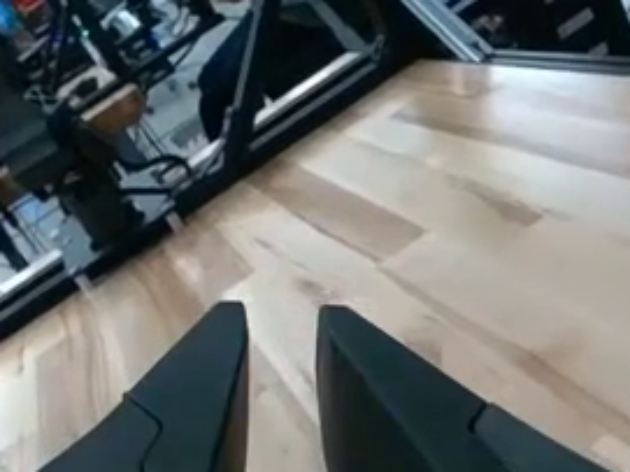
Query: If you stretched a string from pixel 96,466 straight to pixel 280,289, how long would it be?
Result: 19.0 inches
Query: Can you tell how much farther the camera is from pixel 359,105 than from pixel 294,291?
Result: 10.3 inches
Query: Which of pixel 96,466 and pixel 584,22 is at the greater distance from the camera?
Result: pixel 584,22
Query: Who's farther from the camera here, pixel 270,256 or pixel 431,354?
Result: pixel 270,256
Query: How much distance separates the camera from pixel 280,289?
Result: 21.3 inches
